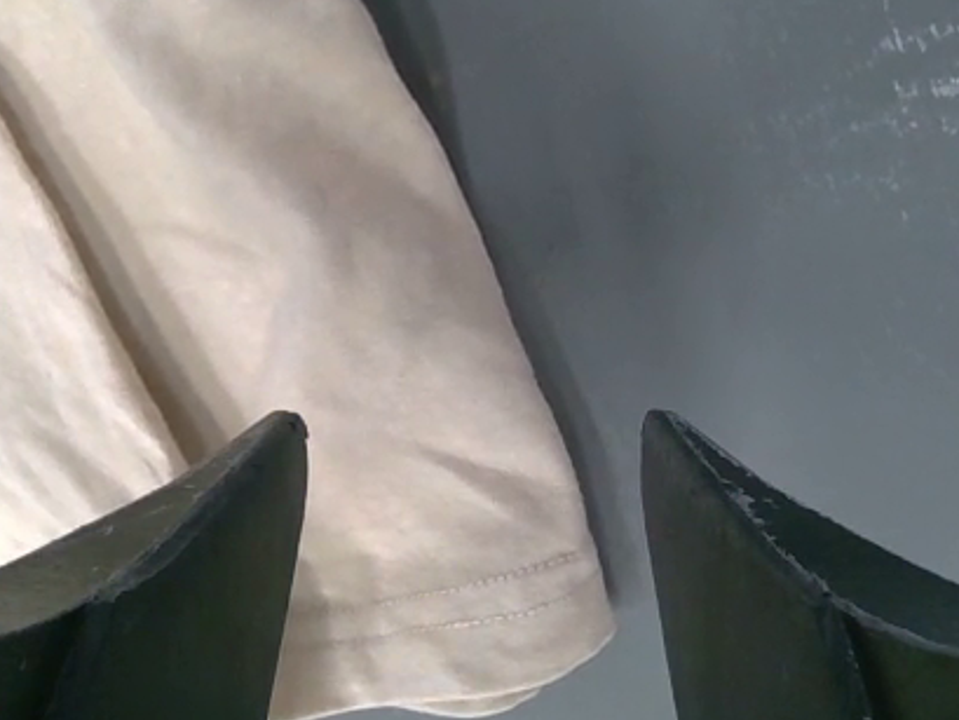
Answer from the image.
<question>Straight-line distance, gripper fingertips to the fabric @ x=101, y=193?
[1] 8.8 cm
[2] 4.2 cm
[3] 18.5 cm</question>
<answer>1</answer>
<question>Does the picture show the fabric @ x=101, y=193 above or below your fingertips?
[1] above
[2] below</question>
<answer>1</answer>
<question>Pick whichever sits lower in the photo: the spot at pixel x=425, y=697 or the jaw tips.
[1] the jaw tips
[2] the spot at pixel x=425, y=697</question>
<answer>2</answer>
